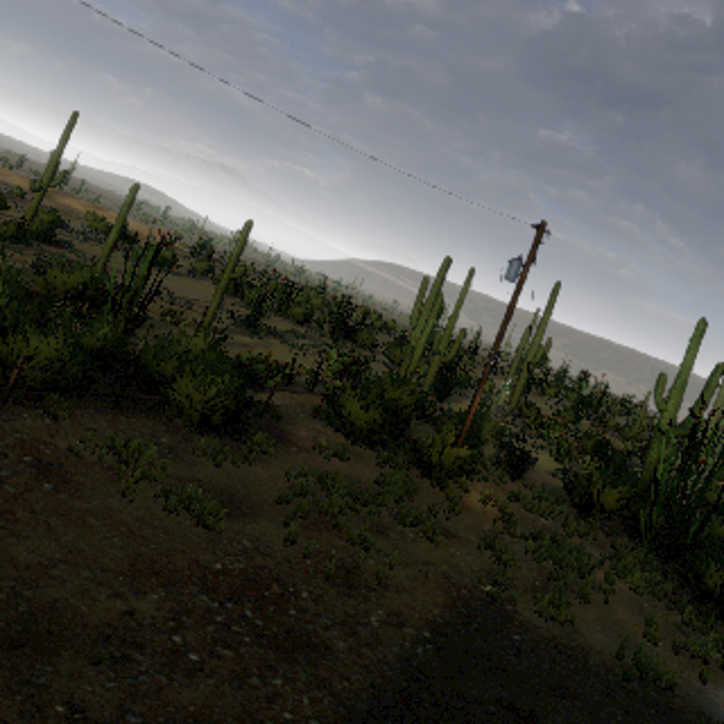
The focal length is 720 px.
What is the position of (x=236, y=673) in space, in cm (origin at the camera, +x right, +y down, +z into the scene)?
(-126, 329, 883)

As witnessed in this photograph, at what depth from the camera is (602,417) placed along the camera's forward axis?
64.8 m

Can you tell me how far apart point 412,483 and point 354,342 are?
39.8 meters

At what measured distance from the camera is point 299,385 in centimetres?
2803

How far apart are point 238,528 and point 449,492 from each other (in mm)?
8171

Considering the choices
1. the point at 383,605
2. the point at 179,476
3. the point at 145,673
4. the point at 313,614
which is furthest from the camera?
the point at 179,476

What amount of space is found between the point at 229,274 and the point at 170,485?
24580mm

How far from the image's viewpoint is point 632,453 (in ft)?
153

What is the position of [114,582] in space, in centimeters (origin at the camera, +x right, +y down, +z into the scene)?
(-287, 256, 983)

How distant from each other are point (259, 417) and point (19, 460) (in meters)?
8.75

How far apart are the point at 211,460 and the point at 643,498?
15629mm

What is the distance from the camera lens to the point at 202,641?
30.3 feet

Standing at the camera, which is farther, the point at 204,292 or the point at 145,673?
the point at 204,292

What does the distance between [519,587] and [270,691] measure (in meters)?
8.00

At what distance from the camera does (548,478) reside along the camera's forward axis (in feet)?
98.5

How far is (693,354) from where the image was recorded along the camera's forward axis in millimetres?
24122

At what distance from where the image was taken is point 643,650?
47.6 feet

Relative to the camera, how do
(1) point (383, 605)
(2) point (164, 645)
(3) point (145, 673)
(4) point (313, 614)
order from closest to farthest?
1. (3) point (145, 673)
2. (2) point (164, 645)
3. (4) point (313, 614)
4. (1) point (383, 605)

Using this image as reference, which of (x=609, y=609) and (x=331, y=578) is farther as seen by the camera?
(x=609, y=609)

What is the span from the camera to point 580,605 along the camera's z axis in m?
15.8

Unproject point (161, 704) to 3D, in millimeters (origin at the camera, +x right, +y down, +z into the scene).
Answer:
(-1802, 3166, 7870)

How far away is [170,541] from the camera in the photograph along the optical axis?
11.5 metres

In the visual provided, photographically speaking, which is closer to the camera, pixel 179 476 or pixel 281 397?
pixel 179 476
